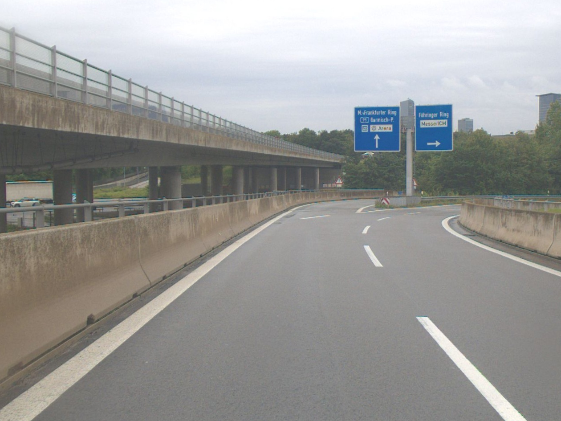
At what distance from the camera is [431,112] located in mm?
69254

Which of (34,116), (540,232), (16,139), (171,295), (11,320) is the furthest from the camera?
(16,139)

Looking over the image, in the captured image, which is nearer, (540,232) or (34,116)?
(34,116)

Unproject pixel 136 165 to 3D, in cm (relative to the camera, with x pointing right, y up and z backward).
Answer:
(-749, 226, -3780)

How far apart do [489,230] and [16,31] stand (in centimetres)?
1676

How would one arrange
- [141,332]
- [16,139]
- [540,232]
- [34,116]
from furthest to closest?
[16,139], [540,232], [34,116], [141,332]

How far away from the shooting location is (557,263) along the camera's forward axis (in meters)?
16.1

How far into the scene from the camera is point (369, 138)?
2825 inches

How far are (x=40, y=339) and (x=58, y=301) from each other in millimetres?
862

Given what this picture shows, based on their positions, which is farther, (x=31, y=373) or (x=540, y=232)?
(x=540, y=232)

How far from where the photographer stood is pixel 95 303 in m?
7.94

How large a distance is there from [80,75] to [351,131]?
55279 millimetres

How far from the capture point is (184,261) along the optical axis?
13.5 meters

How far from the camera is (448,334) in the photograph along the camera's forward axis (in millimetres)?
7779

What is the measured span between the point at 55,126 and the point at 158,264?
238 inches

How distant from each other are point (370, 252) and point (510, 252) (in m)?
3.72

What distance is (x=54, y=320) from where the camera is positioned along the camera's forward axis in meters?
6.73

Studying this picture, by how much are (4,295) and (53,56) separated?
11.7 m

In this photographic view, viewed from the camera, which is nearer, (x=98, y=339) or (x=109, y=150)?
(x=98, y=339)

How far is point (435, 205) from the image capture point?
68.0m

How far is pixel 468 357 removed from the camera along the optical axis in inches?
259

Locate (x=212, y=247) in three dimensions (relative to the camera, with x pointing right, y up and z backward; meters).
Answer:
(-1.61, -0.84, -17.16)

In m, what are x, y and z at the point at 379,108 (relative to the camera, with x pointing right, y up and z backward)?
(9.83, 9.76, -71.10)
